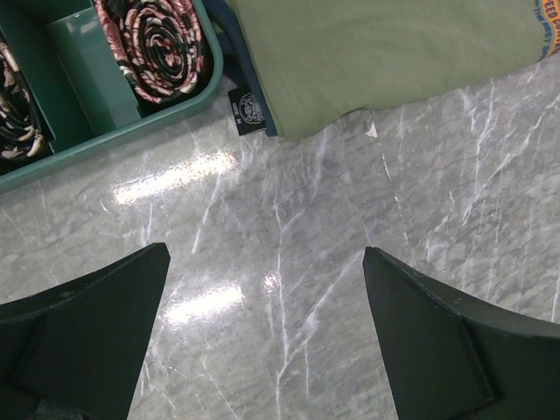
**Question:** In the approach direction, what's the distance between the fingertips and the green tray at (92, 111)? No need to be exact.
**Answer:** 16 cm.

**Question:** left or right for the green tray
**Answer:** Left.

